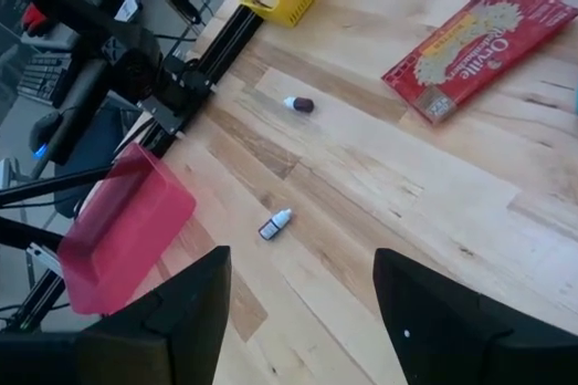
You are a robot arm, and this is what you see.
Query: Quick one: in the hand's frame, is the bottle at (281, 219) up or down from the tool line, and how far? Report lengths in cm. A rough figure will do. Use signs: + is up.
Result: -12
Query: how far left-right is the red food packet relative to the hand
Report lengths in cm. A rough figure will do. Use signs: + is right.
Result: 23
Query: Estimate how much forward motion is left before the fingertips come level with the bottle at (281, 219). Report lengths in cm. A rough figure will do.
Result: 31
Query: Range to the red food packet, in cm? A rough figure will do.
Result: 37
